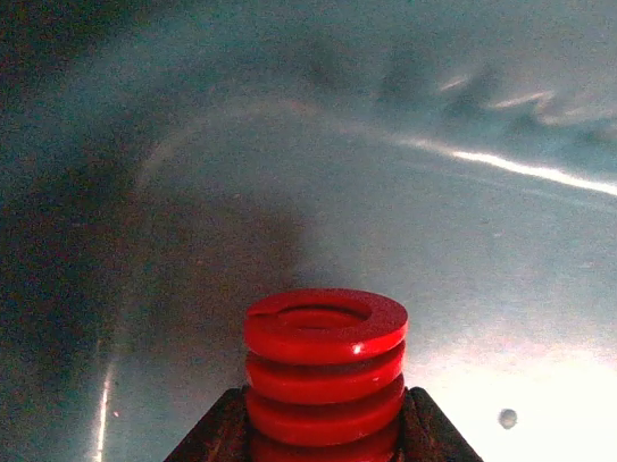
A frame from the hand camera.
depth from camera for pixel (203, 115)
Roughly is fine.
Answer:
11 cm
Depth to pixel (580, 253), please. Roughly is fine.
Answer:
11 cm
What's the camera's distance to pixel (609, 394)? Roughly is fine.
Answer:
11 cm
Estimate depth: pixel (403, 344). Roughly is fine.
Answer:
8 cm
What depth does the camera see pixel (341, 47) at? Roughly is fine.
Answer:
11 cm
Give the depth of pixel (291, 238) relative to the camera. Roughly is fine.
Answer:
11 cm
For this image, is pixel (413, 192) less than 20 cm away from the camera?
Answer:
yes
